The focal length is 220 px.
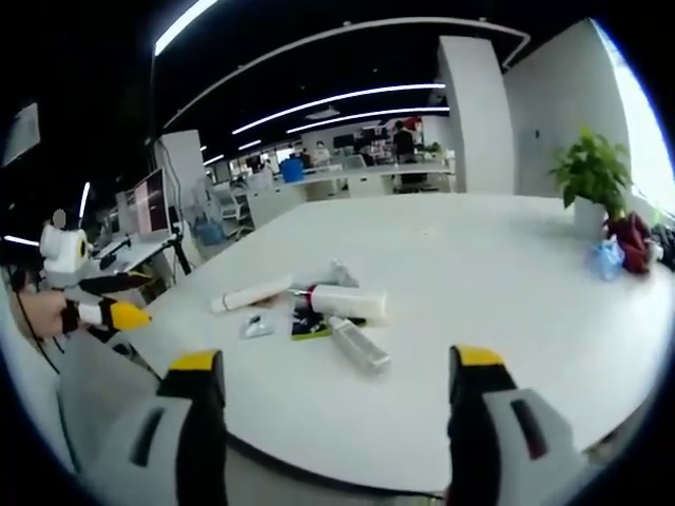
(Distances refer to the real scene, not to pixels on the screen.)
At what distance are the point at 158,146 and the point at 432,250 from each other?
509.2cm

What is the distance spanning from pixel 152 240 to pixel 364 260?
753 millimetres

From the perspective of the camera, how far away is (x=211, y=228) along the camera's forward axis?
3.301 m

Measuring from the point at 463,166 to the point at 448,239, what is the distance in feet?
7.530

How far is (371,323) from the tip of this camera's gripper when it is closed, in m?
0.207

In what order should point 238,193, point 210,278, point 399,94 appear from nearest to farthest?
point 210,278
point 238,193
point 399,94

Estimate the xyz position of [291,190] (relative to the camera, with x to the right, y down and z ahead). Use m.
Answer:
(-0.570, -0.802, 2.766)

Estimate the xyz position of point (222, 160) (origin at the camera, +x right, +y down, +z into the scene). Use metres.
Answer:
(-3.094, -2.489, 5.099)

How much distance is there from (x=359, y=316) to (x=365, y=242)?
12.15 inches

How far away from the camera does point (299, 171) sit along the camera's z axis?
2.978 m

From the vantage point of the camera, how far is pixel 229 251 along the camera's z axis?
2.463ft

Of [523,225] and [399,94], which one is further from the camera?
[399,94]

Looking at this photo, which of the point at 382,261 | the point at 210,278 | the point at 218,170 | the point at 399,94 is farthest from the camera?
the point at 218,170

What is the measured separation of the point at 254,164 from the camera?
16.613ft

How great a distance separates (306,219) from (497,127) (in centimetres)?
251.9

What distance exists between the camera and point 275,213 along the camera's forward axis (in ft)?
9.652

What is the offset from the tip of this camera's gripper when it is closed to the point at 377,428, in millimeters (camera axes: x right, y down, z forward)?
(31, 126, 42)

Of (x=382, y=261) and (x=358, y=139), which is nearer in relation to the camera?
(x=382, y=261)

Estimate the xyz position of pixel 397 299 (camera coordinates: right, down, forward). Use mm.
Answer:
(105, 82, 362)

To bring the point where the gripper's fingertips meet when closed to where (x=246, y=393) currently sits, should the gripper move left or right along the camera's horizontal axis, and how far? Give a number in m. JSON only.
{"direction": "left", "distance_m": 0.127}

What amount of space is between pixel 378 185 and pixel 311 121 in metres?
4.092

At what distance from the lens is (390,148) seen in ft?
14.458

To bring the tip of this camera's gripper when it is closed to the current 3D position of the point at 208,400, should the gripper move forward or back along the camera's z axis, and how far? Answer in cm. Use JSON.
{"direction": "back", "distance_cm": 6.8}

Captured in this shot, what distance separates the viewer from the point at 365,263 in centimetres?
50.0

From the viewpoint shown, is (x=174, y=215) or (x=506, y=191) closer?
(x=506, y=191)

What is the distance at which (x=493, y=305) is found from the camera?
0.944 feet

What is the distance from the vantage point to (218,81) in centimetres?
225.9
